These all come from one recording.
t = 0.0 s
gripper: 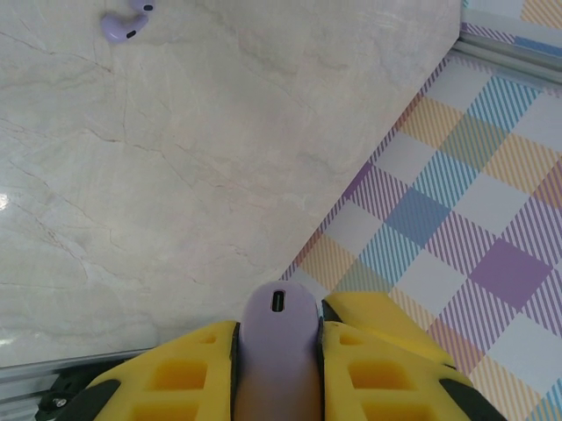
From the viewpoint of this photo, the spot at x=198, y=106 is 309 mm away.
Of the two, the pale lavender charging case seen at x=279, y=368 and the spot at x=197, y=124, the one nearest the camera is the pale lavender charging case seen at x=279, y=368.
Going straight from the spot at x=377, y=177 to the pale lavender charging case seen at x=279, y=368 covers 683 mm.
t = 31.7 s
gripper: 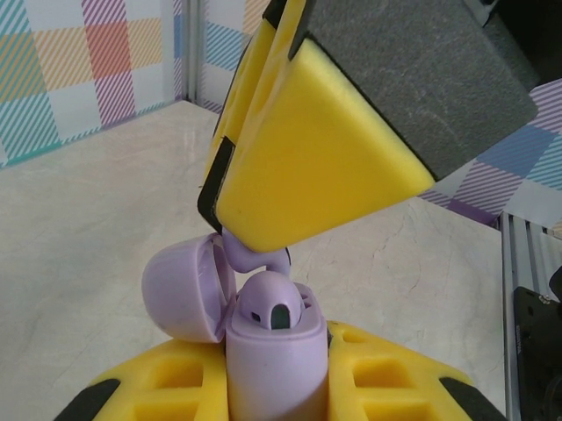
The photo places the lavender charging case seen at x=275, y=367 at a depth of 58 mm.
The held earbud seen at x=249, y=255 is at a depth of 78 mm.
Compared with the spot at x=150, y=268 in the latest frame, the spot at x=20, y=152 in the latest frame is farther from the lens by 482 mm.
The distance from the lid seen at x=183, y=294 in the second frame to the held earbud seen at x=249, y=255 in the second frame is 21 mm.
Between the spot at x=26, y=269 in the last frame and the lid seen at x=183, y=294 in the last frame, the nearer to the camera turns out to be the lid seen at x=183, y=294 in the last frame.
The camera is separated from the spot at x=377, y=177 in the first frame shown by 712 mm.
